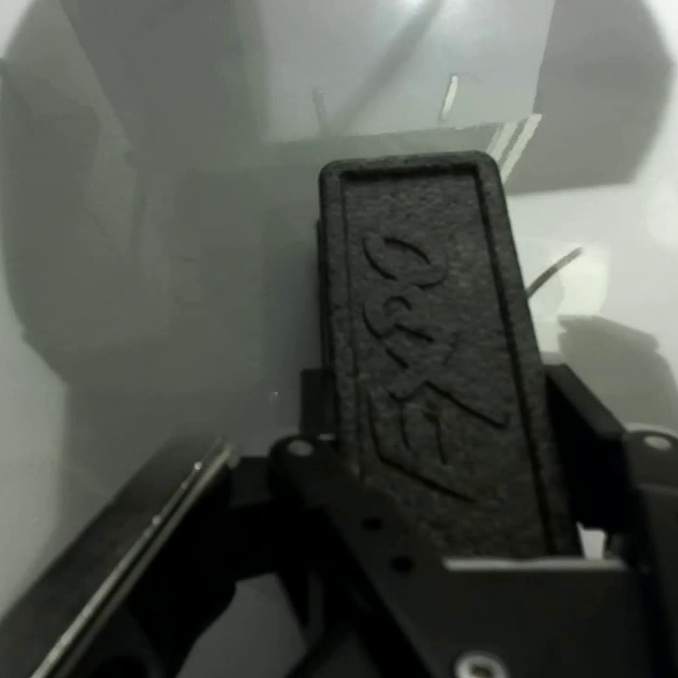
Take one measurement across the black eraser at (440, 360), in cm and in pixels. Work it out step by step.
True size ≈ 4.8 cm
Edge pixels: (331, 383), (535, 342)
Size in pixels = √((535 - 331)² + (383 - 342)²) = 208 px
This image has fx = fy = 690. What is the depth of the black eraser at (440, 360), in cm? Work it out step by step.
Distance = focal length × true size / size in pixels = 690 × 4.8 / 208 = 15.9 cm
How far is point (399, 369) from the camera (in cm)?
15.8
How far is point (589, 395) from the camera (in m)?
0.149
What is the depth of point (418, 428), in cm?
14.9
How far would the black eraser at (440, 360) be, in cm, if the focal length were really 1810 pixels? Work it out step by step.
Distance = focal length × true size / size in pixels = 1810 × 4.8 / 208 = 41.8 cm
